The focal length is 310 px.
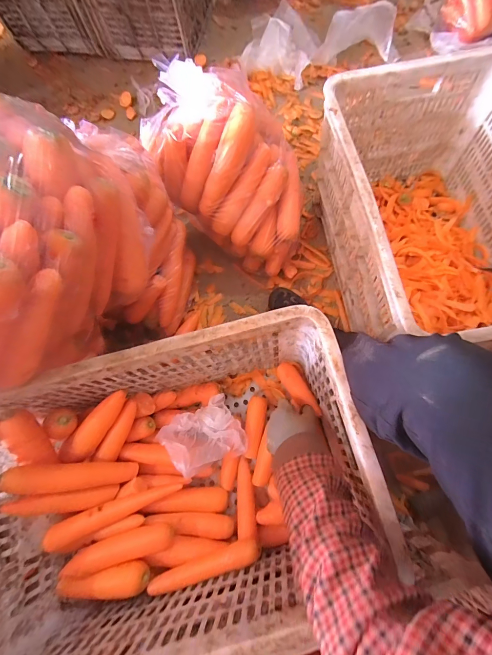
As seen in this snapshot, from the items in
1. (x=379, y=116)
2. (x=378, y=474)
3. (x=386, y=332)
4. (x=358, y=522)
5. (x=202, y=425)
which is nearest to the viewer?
(x=358, y=522)

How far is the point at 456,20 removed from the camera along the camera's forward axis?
929 millimetres

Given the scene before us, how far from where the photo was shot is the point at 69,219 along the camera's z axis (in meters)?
0.363

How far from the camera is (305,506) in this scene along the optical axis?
318mm

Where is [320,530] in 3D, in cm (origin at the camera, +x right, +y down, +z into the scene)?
(7.5, 20.3, 29.3)

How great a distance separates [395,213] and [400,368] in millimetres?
624

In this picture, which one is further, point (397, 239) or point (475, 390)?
point (397, 239)

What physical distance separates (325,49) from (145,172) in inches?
33.43

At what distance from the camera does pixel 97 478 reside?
1.661 ft

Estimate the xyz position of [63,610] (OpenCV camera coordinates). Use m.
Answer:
(-0.279, 0.439, 0.474)

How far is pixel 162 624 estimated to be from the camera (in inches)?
14.96

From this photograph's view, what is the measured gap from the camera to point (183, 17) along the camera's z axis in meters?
0.925

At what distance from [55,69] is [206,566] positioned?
57.63 inches

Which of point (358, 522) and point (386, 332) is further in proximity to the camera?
point (386, 332)

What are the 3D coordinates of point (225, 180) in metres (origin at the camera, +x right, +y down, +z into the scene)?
(-0.034, -0.277, 0.605)

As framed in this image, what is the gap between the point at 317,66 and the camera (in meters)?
0.942

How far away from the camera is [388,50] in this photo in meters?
0.937

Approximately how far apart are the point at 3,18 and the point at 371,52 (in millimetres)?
1094

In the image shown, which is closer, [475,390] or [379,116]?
[475,390]

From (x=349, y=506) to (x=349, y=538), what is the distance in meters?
0.044

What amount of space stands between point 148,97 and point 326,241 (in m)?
0.691

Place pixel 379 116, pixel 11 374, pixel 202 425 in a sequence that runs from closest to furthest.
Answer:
pixel 11 374 < pixel 202 425 < pixel 379 116

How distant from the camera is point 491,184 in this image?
0.632m
